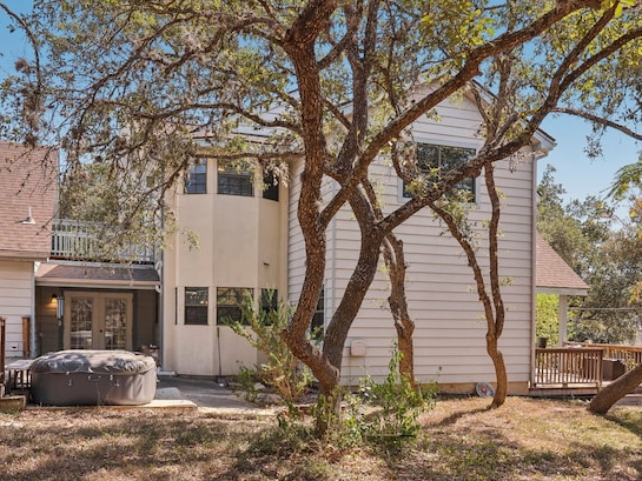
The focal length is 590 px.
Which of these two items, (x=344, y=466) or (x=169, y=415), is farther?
(x=169, y=415)

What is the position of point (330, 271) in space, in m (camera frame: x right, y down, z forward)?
(0.18, 0.60, 11.60)

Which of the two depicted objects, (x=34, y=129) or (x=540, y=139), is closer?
(x=34, y=129)

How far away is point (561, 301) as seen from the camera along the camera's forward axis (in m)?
15.9

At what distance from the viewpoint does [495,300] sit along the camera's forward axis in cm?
999

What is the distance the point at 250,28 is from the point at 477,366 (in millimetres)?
8931

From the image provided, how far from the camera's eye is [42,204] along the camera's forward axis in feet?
47.5

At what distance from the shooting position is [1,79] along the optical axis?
6.47 m

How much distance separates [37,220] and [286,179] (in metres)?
6.06

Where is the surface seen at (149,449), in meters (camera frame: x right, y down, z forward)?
(-1.84, 2.25, 6.31)

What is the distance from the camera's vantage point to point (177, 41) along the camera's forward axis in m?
7.73

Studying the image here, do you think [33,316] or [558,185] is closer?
[33,316]

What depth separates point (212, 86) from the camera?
8150 millimetres

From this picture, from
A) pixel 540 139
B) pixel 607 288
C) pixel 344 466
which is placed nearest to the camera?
pixel 344 466

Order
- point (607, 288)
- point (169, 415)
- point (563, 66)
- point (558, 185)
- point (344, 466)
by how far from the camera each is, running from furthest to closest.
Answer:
point (558, 185) > point (607, 288) > point (169, 415) > point (563, 66) > point (344, 466)

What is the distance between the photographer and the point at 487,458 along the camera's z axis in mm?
6926

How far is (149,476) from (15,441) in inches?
76.2

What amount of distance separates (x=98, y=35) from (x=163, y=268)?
818cm

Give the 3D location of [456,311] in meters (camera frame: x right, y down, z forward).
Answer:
(2.83, 1.48, 12.47)

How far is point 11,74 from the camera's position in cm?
627

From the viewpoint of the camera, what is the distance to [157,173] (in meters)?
9.19

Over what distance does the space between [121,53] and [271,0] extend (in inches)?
82.3

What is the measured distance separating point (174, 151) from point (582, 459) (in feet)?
21.9
